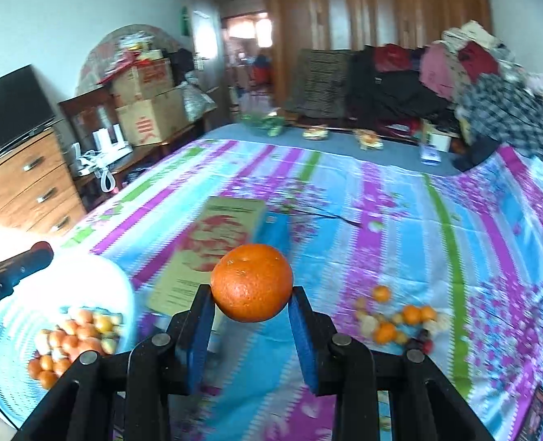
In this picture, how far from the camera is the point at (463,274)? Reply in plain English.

From the lens, the point at (463,274) is about 44.5 cm away.

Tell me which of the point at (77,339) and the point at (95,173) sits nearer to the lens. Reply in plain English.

When the point at (77,339) and the point at (95,173) are compared by distance to the camera, the closer is the point at (77,339).

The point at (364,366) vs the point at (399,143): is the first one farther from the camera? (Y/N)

N

